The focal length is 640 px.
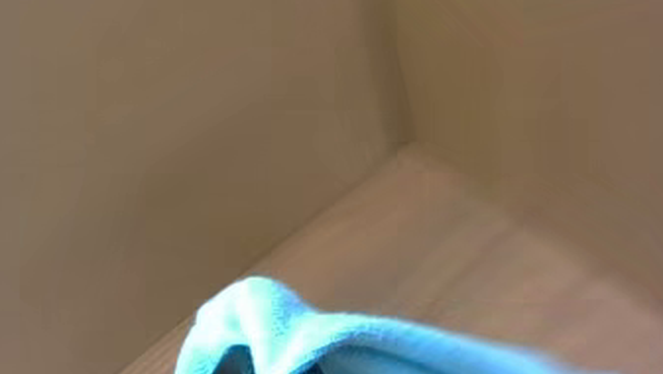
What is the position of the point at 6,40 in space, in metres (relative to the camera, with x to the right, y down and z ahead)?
(-0.222, -0.100, 0.410)

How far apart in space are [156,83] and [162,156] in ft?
0.240

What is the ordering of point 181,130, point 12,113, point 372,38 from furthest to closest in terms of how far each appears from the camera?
point 372,38
point 181,130
point 12,113

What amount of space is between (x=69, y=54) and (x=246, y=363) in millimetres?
420

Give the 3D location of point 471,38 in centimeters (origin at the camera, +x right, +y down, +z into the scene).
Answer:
(12.1, -13.1, 56.9)

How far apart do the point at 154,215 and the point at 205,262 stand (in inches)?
4.02

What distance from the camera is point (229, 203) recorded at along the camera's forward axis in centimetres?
63.9

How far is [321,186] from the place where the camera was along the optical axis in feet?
2.368

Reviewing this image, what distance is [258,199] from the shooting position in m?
0.666

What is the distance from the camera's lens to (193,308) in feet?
2.276

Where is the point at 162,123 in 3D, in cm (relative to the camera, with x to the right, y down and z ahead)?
(-14.5, -5.5, 53.2)

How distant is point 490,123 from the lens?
0.630 m

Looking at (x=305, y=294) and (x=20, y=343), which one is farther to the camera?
(x=305, y=294)

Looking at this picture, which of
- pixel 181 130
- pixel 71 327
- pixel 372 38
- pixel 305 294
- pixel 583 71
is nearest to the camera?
pixel 583 71

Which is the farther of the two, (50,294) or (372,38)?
(372,38)

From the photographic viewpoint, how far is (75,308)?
58.3cm

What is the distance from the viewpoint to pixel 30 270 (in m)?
0.527

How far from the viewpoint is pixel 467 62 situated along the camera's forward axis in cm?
59.4

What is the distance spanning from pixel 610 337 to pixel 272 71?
38.5 cm

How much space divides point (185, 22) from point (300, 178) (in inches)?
9.57

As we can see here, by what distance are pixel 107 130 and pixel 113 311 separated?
0.207 meters

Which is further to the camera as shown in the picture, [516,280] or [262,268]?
[262,268]

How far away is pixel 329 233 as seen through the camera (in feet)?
2.406
